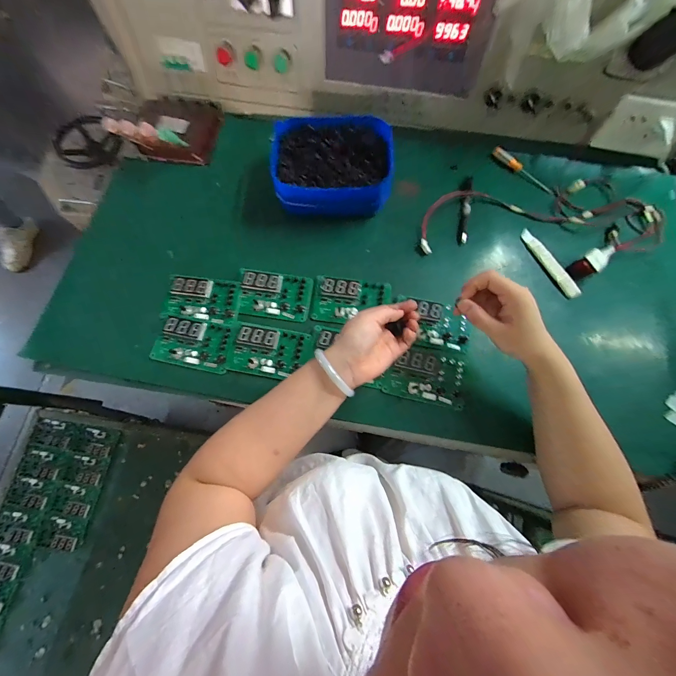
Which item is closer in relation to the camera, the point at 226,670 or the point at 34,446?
the point at 226,670

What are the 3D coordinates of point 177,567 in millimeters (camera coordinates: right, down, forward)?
(-109, 156, 204)

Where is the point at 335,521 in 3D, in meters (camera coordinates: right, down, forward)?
(-0.002, 0.156, 0.256)

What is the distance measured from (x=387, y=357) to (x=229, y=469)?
21.7 cm

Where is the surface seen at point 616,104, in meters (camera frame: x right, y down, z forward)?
(0.436, -0.365, 0.470)

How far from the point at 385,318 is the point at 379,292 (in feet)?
0.460

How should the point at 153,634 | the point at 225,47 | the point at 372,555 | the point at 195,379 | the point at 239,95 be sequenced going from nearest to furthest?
the point at 153,634
the point at 372,555
the point at 195,379
the point at 225,47
the point at 239,95

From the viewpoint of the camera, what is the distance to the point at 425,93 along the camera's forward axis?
519mm

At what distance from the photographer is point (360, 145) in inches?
20.11

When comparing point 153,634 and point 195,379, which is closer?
point 153,634

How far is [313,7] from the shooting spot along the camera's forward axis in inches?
17.93

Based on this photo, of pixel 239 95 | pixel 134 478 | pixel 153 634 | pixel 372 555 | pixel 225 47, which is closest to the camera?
pixel 153 634

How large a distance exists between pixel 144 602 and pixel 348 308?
38.8cm

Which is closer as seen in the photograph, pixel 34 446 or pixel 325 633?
pixel 325 633

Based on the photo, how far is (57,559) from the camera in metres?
0.776

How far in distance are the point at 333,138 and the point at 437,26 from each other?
210 mm

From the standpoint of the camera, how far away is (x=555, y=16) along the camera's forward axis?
1.306 ft

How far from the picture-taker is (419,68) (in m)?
0.493

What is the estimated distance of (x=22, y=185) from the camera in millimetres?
1281

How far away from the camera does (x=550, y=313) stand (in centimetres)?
51.4

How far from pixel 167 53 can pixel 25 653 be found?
1.365 meters

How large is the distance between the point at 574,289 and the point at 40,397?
136.6cm

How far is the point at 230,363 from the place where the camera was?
1.510 feet
